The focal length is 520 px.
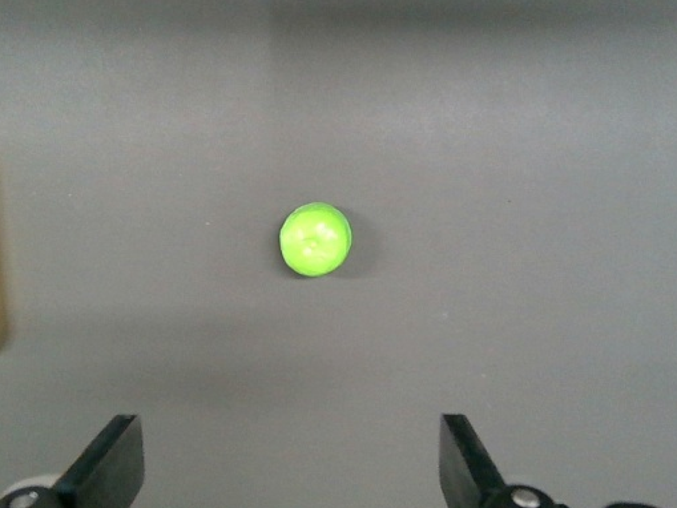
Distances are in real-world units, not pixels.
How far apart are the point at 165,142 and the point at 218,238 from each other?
12.4cm

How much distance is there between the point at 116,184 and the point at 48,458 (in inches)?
14.30

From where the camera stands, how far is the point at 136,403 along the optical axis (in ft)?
2.04

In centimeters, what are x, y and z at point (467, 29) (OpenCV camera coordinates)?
(13.8, -24.0, 55.5)

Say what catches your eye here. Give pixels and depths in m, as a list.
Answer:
- apple [315, 238]: 0.516 m

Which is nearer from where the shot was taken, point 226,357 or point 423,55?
point 423,55

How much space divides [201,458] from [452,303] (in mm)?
362

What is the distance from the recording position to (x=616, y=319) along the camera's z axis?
602mm

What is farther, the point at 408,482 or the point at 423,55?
the point at 408,482

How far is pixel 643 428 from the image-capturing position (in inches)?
24.48

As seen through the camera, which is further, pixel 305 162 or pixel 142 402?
pixel 142 402

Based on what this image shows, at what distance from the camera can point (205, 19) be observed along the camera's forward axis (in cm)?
55.4

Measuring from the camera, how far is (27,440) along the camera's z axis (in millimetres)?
631

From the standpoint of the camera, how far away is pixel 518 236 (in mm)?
588

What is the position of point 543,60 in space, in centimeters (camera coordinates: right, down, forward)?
(22.0, -20.8, 55.9)

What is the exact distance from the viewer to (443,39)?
55.6 centimetres

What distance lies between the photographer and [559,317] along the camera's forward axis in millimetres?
602

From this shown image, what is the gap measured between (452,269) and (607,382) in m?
0.23
